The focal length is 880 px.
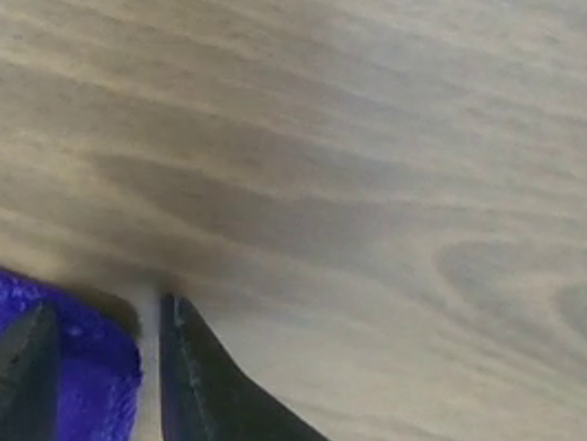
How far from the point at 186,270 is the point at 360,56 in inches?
1.78

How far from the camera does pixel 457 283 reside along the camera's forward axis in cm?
15.1

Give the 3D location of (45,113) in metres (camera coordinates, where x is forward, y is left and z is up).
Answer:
(0.125, 0.037, 0.016)

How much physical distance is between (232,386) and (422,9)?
2.27 inches

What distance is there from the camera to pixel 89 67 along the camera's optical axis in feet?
0.399

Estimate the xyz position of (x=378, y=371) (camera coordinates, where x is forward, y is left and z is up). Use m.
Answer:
(0.161, -0.015, -0.027)

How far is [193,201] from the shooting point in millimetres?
137

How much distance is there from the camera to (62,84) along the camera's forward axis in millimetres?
123

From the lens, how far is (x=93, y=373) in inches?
5.96

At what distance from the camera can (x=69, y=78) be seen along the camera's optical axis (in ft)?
0.401

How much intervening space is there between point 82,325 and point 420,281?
5.7cm

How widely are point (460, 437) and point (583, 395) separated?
2.3 cm

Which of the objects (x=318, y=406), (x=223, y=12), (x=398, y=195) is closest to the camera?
(x=223, y=12)

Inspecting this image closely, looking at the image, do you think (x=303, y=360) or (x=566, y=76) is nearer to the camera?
(x=566, y=76)

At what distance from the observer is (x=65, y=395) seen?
15.3cm

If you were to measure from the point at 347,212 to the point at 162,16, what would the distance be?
0.044 m

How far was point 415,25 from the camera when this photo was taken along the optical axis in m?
0.124

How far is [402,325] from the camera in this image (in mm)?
156

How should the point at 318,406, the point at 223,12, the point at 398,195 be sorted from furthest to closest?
the point at 318,406, the point at 398,195, the point at 223,12

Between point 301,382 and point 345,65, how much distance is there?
6.2 cm

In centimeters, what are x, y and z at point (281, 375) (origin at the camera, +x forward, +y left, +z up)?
(16.0, 0.3, -2.8)

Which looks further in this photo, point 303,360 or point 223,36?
point 303,360

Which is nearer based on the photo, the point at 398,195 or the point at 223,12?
the point at 223,12
